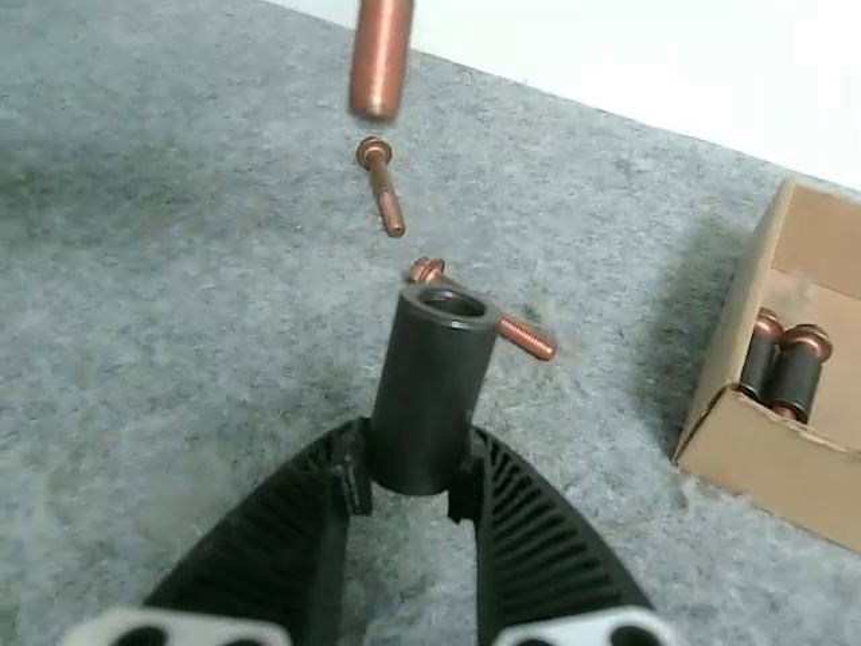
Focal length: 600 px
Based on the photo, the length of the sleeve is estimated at 40mm.
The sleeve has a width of 18mm.
